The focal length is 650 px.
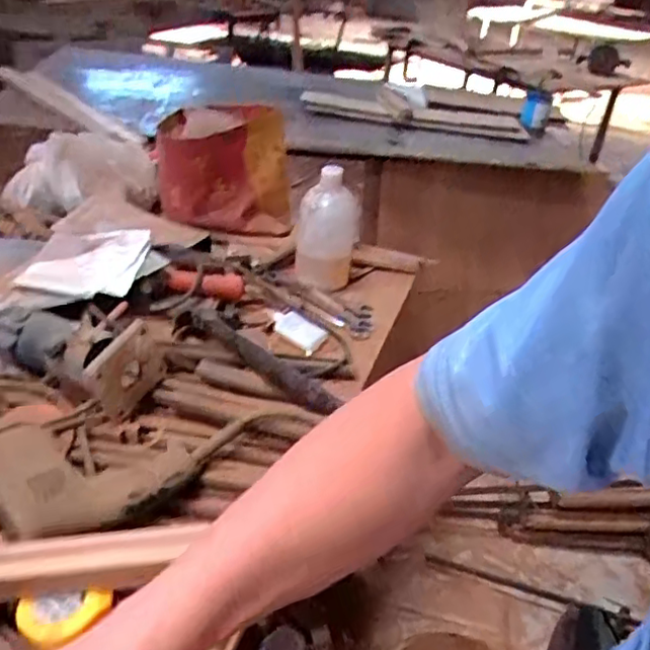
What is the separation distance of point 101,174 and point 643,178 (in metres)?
1.11

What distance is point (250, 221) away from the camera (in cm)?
123.4

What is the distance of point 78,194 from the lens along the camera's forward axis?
115.0 centimetres

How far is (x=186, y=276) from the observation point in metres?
1.02

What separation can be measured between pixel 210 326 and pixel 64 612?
1.508ft

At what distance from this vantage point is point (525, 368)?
1.044 ft

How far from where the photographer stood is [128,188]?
50.37 inches

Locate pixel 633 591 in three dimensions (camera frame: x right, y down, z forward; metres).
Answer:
(0.685, 0.593, 1.454)

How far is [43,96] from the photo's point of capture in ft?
4.71

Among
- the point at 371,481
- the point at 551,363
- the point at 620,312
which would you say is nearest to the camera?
the point at 620,312

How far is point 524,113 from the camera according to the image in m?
1.95

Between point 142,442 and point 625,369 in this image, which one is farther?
point 142,442

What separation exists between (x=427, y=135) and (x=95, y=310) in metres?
1.12

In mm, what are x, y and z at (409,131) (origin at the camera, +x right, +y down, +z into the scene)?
(231, -529, 1783)

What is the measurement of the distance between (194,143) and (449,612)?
108.7 cm

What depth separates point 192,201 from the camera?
44.15 inches

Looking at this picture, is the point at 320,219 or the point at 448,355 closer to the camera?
the point at 448,355

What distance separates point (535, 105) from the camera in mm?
1960

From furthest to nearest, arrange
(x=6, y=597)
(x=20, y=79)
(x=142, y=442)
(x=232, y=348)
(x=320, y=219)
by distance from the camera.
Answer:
(x=20, y=79) → (x=320, y=219) → (x=232, y=348) → (x=142, y=442) → (x=6, y=597)

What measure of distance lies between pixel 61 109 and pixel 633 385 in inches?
61.13

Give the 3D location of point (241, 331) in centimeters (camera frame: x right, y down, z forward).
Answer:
(-12.4, 1.0, 97.4)

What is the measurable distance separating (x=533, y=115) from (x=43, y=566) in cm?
185.2
